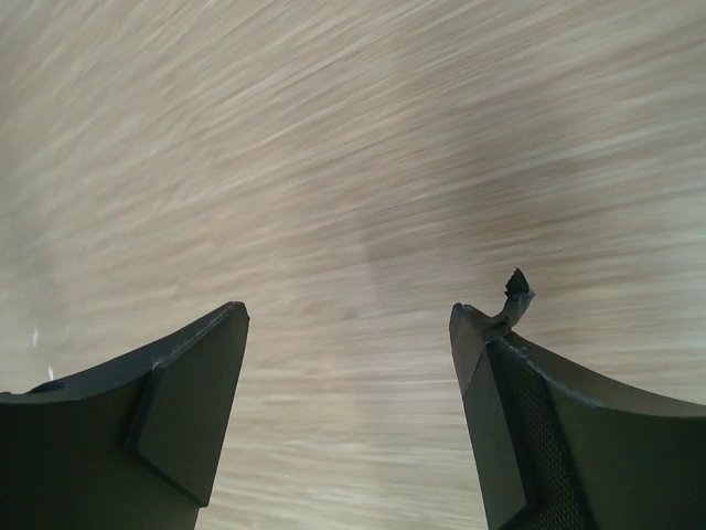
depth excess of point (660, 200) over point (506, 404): 5.4 cm
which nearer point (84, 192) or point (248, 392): Point (248, 392)
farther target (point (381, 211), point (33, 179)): Point (33, 179)
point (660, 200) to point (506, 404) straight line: 10.7 cm
